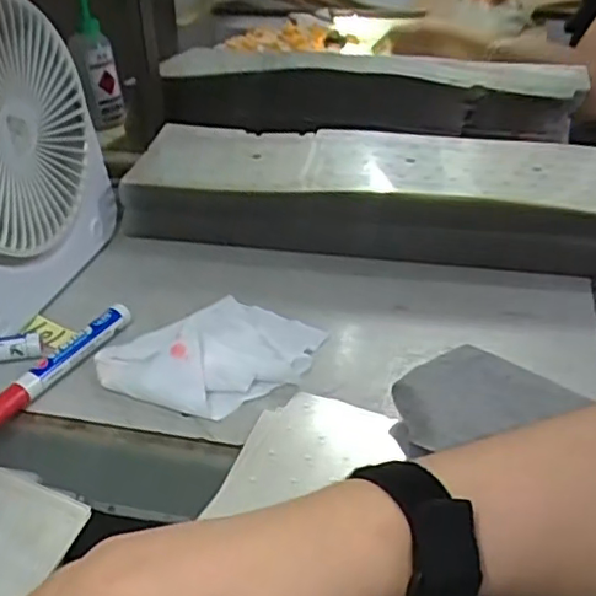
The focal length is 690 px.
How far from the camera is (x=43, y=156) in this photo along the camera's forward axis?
1.631ft

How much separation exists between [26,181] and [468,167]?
32.6 cm

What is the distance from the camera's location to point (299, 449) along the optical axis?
0.380m

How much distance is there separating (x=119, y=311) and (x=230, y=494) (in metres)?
0.188

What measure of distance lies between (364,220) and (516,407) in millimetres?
197

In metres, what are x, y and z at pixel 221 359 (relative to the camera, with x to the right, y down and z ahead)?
(-0.049, 0.039, 0.439)

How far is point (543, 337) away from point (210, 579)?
324 mm

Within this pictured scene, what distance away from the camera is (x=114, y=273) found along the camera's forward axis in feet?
1.884

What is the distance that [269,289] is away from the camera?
1.718ft

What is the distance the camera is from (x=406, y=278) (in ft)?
1.772

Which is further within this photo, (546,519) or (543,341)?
(543,341)

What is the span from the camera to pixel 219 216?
56.8 cm

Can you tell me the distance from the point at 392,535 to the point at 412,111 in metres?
0.496

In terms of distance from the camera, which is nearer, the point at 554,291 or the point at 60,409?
the point at 60,409

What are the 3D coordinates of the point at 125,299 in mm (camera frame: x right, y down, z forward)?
(-137, 1, 548)

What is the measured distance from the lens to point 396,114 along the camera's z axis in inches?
26.29

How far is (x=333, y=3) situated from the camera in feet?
4.564

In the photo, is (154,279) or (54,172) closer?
(54,172)

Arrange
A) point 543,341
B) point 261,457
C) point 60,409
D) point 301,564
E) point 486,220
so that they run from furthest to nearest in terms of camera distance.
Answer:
point 486,220, point 543,341, point 60,409, point 261,457, point 301,564

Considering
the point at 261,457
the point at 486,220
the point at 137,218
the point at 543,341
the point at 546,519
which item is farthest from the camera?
the point at 137,218

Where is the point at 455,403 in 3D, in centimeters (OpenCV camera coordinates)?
(8.8, 6.0, 39.2)

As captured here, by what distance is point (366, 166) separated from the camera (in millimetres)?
552

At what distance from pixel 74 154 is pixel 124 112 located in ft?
1.045
